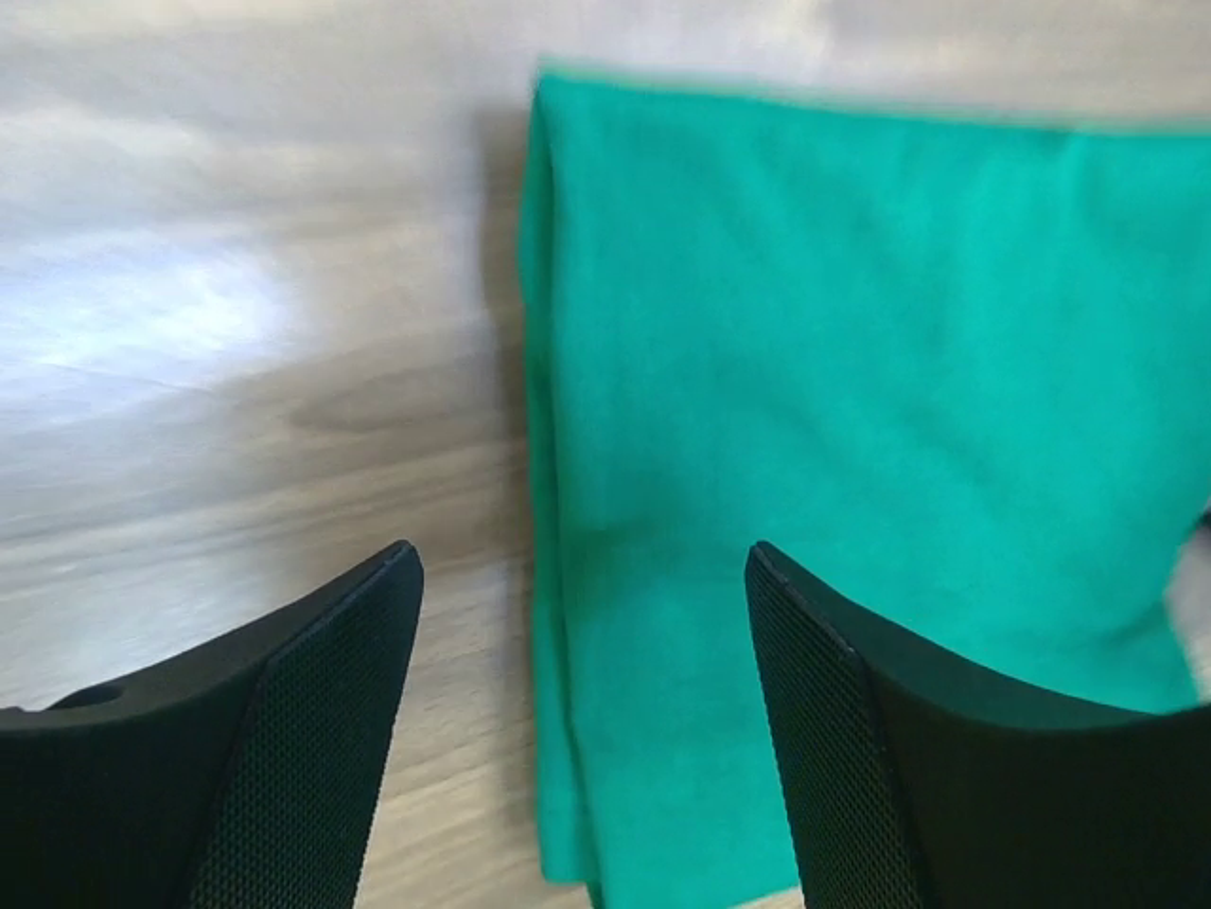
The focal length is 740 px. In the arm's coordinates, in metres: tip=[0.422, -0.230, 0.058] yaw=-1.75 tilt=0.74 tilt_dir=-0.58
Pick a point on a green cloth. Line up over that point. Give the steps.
Green cloth: pixel (897, 349)
Spot straight below the gripper: (538, 515)
Gap right in the picture: about 0.101 m
Gap up in the picture: about 0.039 m
Picture right, in the arm's axes = (cos(yaw), sin(yaw)) = (cos(-1.75), sin(-1.75)) = (-0.178, -0.984)
Picture up, in the arm's axes = (-sin(yaw), cos(yaw)) = (0.984, -0.178)
Move = gap right * picture right + gap up * picture up = 0.101 * (-0.178, -0.984) + 0.039 * (0.984, -0.178) = (0.020, -0.106) m
Goal = tip + move = (0.422, -0.230) + (0.020, -0.106) = (0.442, -0.336) m
Length of the move = sqrt(0.020^2 + (-0.106)^2) = 0.108 m
Lined up to begin with (within 0.02 m)? 0.108 >= 0.02, so no
